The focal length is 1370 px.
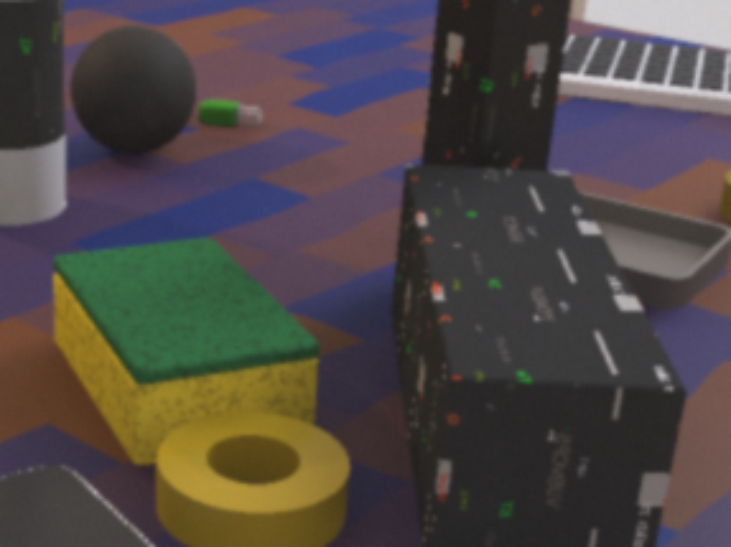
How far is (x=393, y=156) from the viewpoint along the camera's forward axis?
828 mm

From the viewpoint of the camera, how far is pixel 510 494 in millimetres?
428

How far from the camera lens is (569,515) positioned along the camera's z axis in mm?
432

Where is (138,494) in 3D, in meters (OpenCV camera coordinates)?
(-0.078, 0.077, 0.466)

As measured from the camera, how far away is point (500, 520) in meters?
0.432

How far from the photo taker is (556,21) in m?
0.593

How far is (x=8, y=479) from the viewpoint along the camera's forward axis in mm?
453

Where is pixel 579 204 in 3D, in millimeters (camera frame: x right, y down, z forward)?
(84, -27, 558)

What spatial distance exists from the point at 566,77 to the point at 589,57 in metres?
0.064

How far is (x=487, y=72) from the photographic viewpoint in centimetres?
58.6

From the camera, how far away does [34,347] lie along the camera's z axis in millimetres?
562

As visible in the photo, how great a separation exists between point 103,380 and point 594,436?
18.7cm
